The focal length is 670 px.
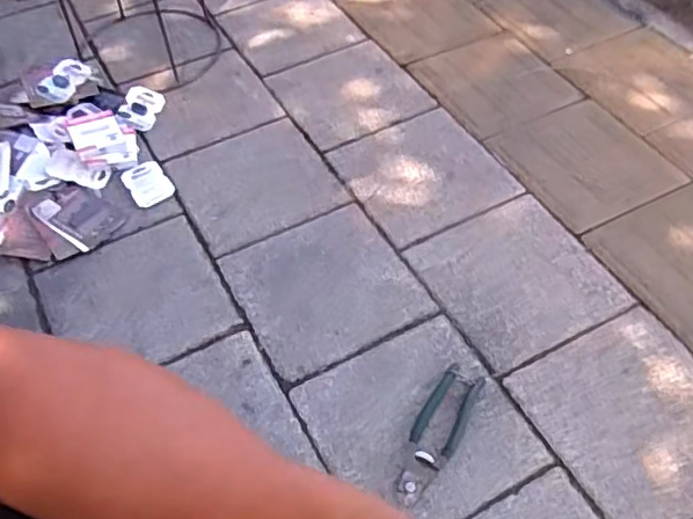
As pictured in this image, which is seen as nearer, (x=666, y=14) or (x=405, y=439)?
(x=405, y=439)

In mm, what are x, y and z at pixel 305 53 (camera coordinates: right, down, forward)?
(-80, -399, 1291)

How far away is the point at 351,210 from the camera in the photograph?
1041 millimetres

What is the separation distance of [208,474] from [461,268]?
2.288ft

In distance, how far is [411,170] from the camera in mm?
1089

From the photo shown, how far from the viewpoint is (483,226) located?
101.4cm

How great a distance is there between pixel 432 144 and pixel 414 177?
8.5cm

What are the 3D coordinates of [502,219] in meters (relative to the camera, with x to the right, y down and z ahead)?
(0.239, -0.061, 1.020)

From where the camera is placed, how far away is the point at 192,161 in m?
1.117

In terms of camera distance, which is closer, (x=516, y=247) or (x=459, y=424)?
(x=459, y=424)

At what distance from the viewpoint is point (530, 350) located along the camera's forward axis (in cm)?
89.2

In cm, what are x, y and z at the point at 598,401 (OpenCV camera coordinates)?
(32.1, 18.1, 84.8)

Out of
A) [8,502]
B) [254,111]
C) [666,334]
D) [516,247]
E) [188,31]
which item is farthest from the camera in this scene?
[188,31]

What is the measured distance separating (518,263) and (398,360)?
9.50 inches

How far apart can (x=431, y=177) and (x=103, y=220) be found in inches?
20.54

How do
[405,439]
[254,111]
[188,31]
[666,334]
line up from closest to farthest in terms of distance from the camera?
[405,439], [666,334], [254,111], [188,31]

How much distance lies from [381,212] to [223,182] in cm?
26.6

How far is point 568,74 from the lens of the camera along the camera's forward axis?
4.063 feet

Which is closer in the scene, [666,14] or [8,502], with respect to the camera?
[8,502]

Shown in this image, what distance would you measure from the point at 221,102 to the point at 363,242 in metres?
0.412

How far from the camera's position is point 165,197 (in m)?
1.064

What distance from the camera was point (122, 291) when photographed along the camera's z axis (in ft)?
3.192

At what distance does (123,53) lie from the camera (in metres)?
1.290
